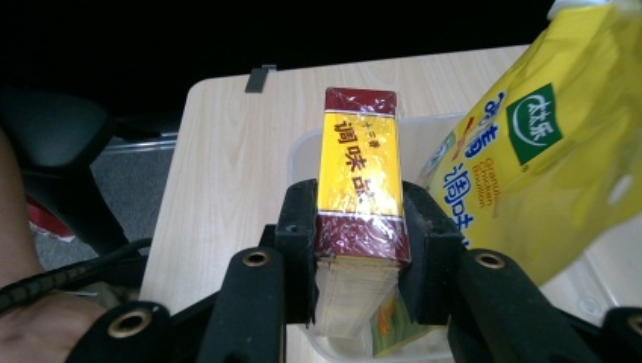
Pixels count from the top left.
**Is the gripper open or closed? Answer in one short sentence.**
The gripper is closed around a small box.

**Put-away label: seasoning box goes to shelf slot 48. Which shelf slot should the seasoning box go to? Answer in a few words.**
Shelf slot 48

**i need the depth for the yellow-and-maroon seasoning box at (361, 177)
Spell it out.**
ninety millimetres

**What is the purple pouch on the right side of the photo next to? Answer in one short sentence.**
The pouch on the right is yellow, not purple, and it is next to the gripper.

**The yellow-and-maroon seasoning box at (361, 177) from the spot at pixel (370, 251), distance? Spell it out.**
twenty-one millimetres

**I'm checking: the spot at pixel (395, 269) further than 110 millimetres from the camera?**
no

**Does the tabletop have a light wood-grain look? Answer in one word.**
Yes

